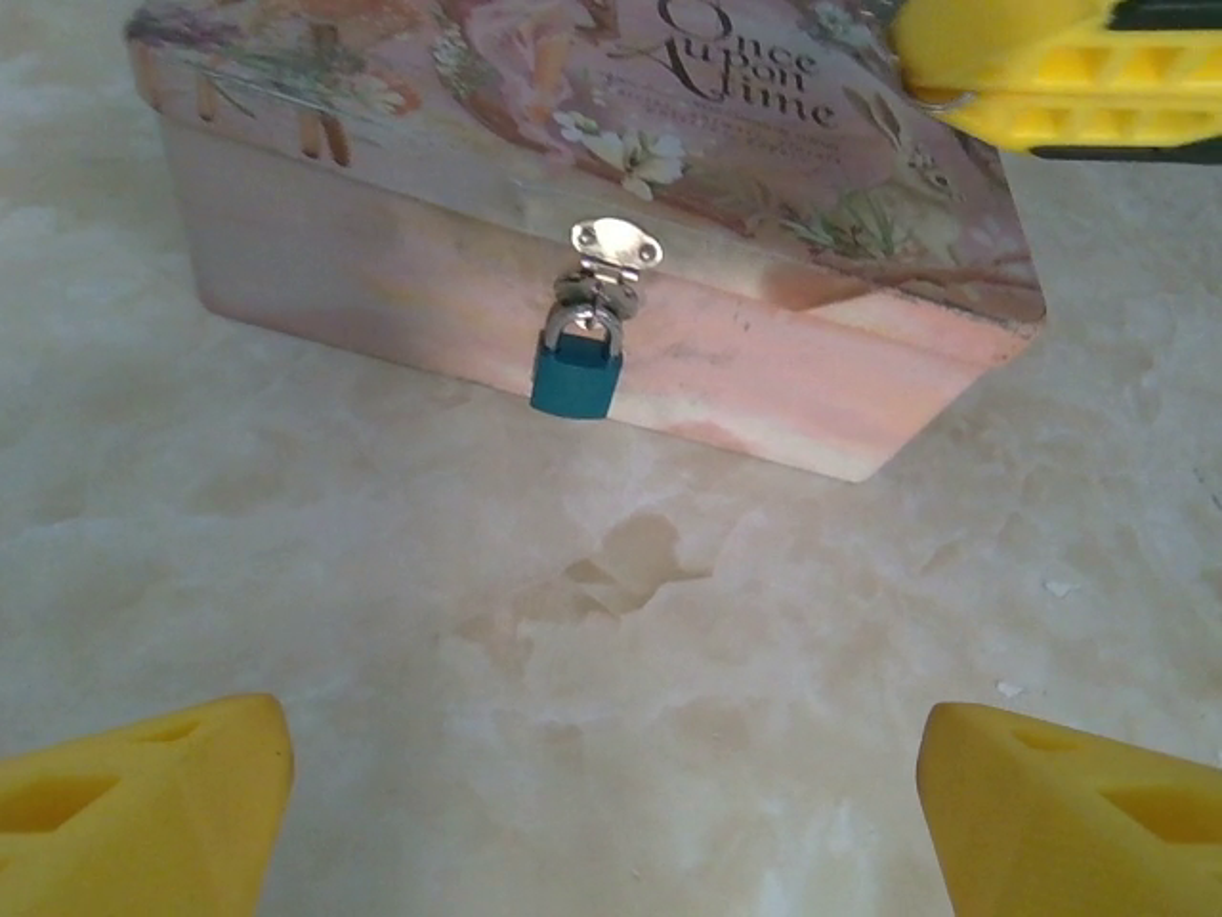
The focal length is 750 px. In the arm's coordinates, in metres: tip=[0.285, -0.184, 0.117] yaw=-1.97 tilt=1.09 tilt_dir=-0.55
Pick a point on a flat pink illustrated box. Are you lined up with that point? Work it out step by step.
Flat pink illustrated box: pixel (382, 287)
Going straight down, the gripper lands at: (475, 856)
Offset right in the image ≈ -0.048 m
Offset up in the image ≈ 0.140 m
Image right, in the arm's axes = (cos(yaw), sin(yaw)) = (cos(-1.97), sin(-1.97)) = (-0.389, -0.921)
Image up, in the arm's axes = (-sin(yaw), cos(yaw)) = (0.921, -0.389)
Move = offset right × image right + offset up × image up = -0.048 × (-0.389, -0.921) + 0.140 × (0.921, -0.389) = (0.148, -0.010) m
New position = tip + move = (0.285, -0.184) + (0.148, -0.010) = (0.433, -0.194) m
Length of the move = √(0.148² + (-0.010)²) = 0.148 m
Lined up (within 0.02 m)? 0.148 ≥ 0.02, so no
